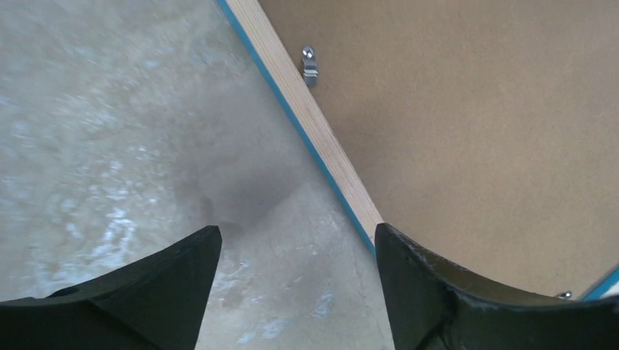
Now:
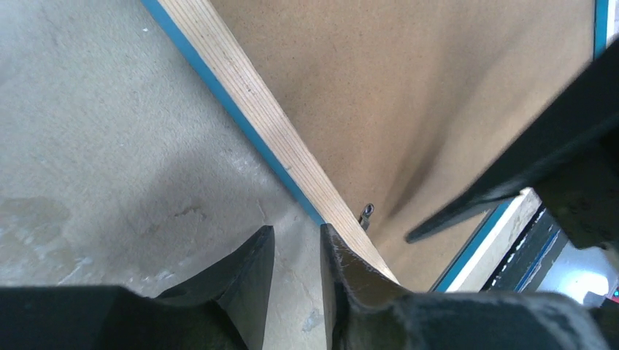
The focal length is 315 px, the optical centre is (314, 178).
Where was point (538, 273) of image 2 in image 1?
out of view
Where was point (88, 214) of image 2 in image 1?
[253, 237]
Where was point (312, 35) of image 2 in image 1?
[402, 141]
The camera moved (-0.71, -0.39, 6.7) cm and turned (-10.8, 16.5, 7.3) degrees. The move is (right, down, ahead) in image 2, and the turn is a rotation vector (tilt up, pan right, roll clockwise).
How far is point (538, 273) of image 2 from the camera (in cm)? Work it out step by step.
Match in image 1: out of view, so can't triangulate
Depth by eye ≈ 39.9 cm
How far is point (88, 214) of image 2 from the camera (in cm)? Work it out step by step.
Match in image 1: (253, 237)
Lens distortion: small
With the camera's turn undone = (253, 237) rotated by (10.8, -16.5, -7.3) degrees = (158, 194)
Shift in x = 158 - 88 = 70 px
Pixels from centre = 158 - 314 = -156 px
Depth = (focal length × move right - pixels from centre × move ahead) / shift = (315 × (-0.71) - (-156) × 6.7) / 70 = (-223.65 - (-1045.2)) / 70 = 821.55 / 70 = 11.7 cm
